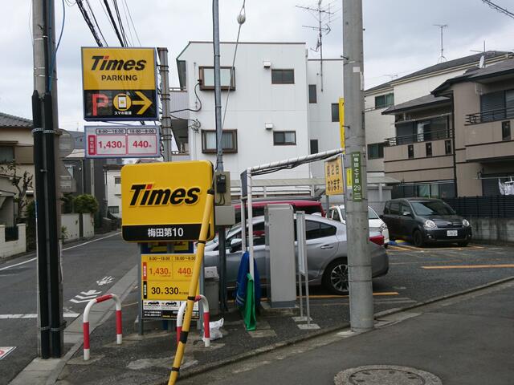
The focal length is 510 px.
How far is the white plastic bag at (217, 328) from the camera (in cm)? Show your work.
Edge pixels: (223, 319), (211, 340)
True size ≈ 32.5 cm
Apparent size = √((223 − 211)² + (340 − 319)²) = 24 px
Depth = focal length × true size / apparent size = 510 × 32.5 / 24 = 690.6 cm
